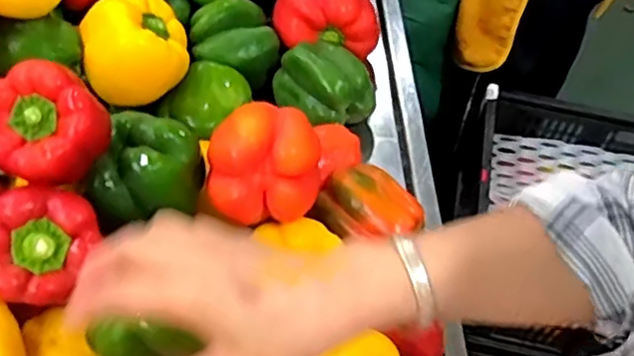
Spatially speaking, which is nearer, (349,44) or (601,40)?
(349,44)

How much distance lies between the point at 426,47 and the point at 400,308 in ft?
2.84

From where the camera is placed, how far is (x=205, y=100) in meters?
0.63

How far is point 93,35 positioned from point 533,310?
42.8 centimetres

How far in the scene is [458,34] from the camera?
113.5cm

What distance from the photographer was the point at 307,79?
2.123 ft

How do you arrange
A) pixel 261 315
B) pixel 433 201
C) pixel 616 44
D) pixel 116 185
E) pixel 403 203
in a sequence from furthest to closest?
pixel 616 44 > pixel 433 201 > pixel 403 203 > pixel 116 185 > pixel 261 315

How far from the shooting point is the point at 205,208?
53.8 centimetres

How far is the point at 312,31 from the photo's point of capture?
0.69 m

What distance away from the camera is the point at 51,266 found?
1.405 ft

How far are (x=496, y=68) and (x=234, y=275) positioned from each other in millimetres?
908

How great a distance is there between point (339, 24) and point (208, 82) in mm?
155

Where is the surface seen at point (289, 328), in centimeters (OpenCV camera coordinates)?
(-1.3, 7.3, 30.8)

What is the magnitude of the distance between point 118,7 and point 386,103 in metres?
0.30

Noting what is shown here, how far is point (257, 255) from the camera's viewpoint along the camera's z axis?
0.33m

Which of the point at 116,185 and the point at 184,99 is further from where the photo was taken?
the point at 184,99

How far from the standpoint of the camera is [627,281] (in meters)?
0.34

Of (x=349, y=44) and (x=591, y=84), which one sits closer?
(x=349, y=44)

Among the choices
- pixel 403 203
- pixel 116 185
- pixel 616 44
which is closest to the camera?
pixel 116 185

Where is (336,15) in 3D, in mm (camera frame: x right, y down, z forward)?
(21, -173, 677)

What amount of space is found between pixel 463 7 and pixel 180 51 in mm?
661

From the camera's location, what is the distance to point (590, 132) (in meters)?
1.09

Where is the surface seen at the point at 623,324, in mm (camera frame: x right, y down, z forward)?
(172, 82, 359)
